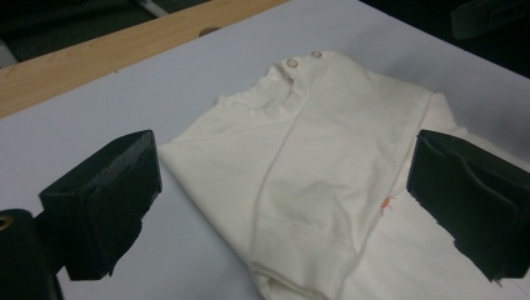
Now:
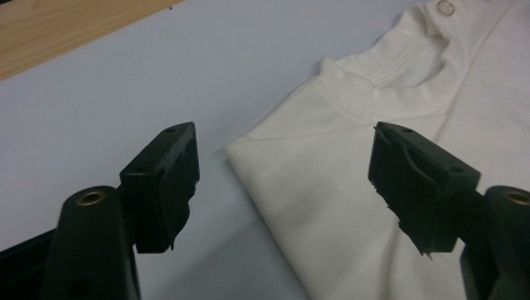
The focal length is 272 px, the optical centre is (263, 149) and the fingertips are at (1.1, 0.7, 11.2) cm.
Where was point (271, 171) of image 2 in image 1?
[187, 159]
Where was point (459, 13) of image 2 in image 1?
[300, 65]
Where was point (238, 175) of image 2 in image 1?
[165, 164]
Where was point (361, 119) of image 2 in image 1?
[243, 127]
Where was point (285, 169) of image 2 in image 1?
[195, 157]
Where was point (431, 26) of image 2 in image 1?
[286, 73]
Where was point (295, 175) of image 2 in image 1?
[202, 160]
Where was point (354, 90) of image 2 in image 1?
[238, 111]
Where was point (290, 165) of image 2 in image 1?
[199, 155]
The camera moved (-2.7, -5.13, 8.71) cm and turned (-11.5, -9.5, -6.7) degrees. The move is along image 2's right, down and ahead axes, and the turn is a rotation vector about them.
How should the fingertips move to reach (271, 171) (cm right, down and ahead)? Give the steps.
Match in image 1: (187, 159)
Lens distortion: small
Corrected for the turn = (187, 159) rotated by (11.5, 9.5, 6.7) degrees = (236, 98)
Disparity in y = 98 - 171 = -73 px
Pixels from centre = 98 - 149 = -51 px
Depth = (focal length · move down - pixels from centre · move ahead) / disparity = (272 · (-5.13) - (-51) · 8.71) / (-73) = (-1395.36 - (-444.21)) / (-73) = -951.15 / (-73) = 13.0 cm
Right of the camera = (x - centre x) · depth / focal length = (271 - 263) · 13.0 / 272 = 0.4 cm
Down from the camera = (y - centre y) · depth / focal length = (171 - 149) · 13.0 / 272 = 1.1 cm
Offset = (right, down, depth) - fingertips = (0.4, 1.1, 13.0) - (1.1, 0.7, 11.2) = (-0.7, 0.4, 1.8) cm
Between the fingers? no
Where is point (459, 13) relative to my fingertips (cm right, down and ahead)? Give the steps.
Match in image 1: (300, 65)
Lens distortion: small
Corrected for the turn = (300, 65) rotated by (11.5, 9.5, 6.7) degrees = (368, 4)
Disparity in x = 368 - 459 = -91 px
Pixels from centre = 368 - 263 = 105 px
Depth = (focal length · move right - pixels from centre · move ahead) / disparity = (272 · (-2.7) - 105 · 8.71) / (-91) = (-734.4 - 914.55) / (-91) = -1648.95 / (-91) = 18.1 cm
Right of the camera ≈ 13.2 cm
Down from the camera ≈ -9.2 cm
Offset = (right, down, depth) - fingertips = (13.2, -9.2, 18.1) - (1.1, 0.7, 11.2) = (12.1, -9.9, 6.9) cm
Between the fingers? no
